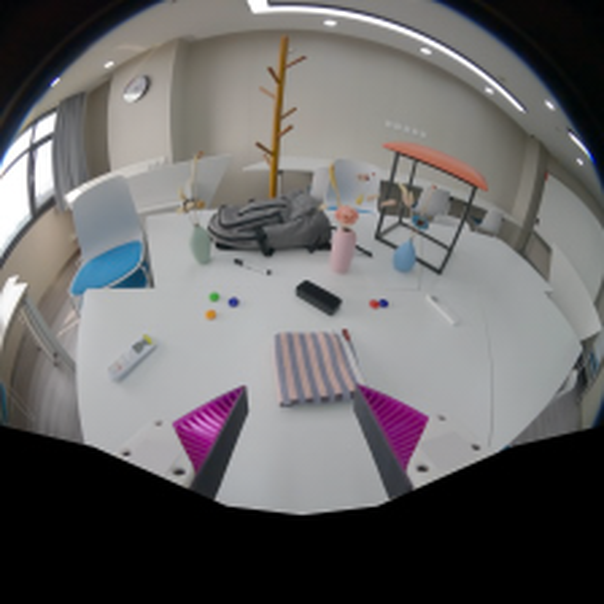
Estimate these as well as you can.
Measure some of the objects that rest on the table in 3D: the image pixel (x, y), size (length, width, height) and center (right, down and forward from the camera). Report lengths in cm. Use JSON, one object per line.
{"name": "white remote control", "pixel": [138, 351], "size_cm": [15.2, 5.4, 2.6], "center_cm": [-42.0, 14.4, 45.6]}
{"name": "striped cloth", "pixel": [319, 368], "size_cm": [17.5, 17.2, 2.9], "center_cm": [3.3, 14.3, 50.8]}
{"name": "black case", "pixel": [308, 292], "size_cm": [12.7, 5.6, 3.2], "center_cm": [4.5, -0.7, 66.4]}

